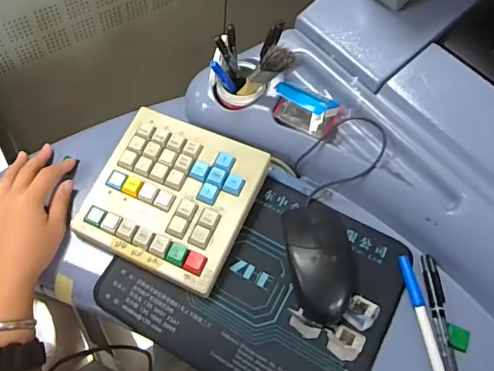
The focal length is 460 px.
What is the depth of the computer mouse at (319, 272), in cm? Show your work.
Edge pixels: (310, 203), (334, 325)
True size ~ 11.8 cm
Apparent size = sqrt((334 - 310)**2 + (325 - 203)**2) = 124 px
Distance = focal length * true size / apparent size = 460 * 11.8 / 124 = 43.8 cm
